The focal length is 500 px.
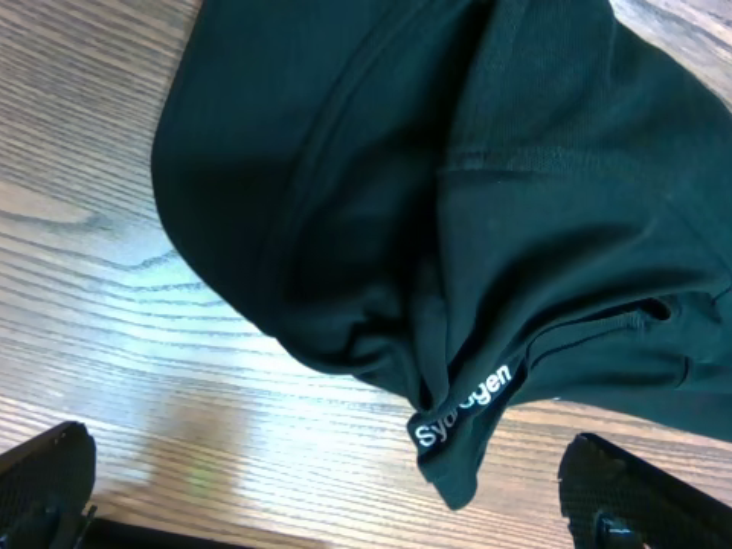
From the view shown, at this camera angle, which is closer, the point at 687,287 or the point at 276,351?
the point at 687,287

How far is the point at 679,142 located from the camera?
0.190 meters

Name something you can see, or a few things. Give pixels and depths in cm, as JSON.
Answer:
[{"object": "shirt", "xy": [528, 200], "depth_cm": 18.7}]

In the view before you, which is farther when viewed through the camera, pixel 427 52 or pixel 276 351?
pixel 276 351

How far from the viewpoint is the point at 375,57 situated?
0.186m

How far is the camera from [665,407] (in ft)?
0.893

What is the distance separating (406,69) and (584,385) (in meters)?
0.174

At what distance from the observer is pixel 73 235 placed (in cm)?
20.9

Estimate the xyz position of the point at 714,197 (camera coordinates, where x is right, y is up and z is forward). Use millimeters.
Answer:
(133, 30, 198)

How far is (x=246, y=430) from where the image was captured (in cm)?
27.6

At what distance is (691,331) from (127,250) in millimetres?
260

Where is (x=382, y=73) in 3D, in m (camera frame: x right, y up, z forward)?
(0.006, 0.076, 0.189)

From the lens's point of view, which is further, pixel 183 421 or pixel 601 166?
pixel 183 421

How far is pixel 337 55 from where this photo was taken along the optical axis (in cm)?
18.4

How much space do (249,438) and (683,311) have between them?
0.226 meters

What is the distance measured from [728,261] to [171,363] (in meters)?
0.256

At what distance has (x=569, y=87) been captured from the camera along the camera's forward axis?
18.3cm

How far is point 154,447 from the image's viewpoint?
0.274 meters
